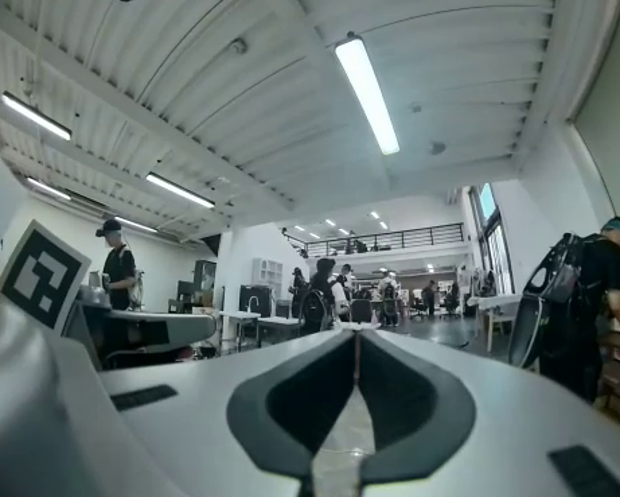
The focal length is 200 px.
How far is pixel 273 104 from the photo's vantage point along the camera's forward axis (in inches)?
67.73

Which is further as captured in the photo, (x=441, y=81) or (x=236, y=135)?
(x=236, y=135)

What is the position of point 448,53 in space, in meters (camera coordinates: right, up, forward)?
(0.978, 1.508, 0.910)

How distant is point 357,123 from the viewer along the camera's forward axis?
1.84m

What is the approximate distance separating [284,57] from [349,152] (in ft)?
4.40

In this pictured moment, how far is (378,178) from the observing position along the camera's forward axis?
2.80 meters

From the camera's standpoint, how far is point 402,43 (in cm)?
96.3

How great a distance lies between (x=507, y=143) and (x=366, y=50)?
221.8 cm

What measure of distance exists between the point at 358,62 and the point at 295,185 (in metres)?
2.31

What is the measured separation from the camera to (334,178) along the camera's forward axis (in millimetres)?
2927

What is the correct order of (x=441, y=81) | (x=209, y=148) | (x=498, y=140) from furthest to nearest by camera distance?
1. (x=209, y=148)
2. (x=498, y=140)
3. (x=441, y=81)

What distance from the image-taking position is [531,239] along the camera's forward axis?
171.6 cm

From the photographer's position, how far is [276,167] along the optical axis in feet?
9.08

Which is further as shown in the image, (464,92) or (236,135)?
(236,135)

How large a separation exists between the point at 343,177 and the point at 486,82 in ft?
7.02

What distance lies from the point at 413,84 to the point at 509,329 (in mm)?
3858

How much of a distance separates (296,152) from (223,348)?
12.011 feet

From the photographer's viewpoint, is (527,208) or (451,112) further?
(527,208)

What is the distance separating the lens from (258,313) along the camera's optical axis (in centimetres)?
407.9

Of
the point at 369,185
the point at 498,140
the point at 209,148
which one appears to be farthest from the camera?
the point at 369,185

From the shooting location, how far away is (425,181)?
2.47 metres

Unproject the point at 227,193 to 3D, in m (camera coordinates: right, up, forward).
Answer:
(-1.489, 0.955, 3.562)

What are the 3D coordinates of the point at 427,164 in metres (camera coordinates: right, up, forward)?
(1.566, 1.144, 2.321)
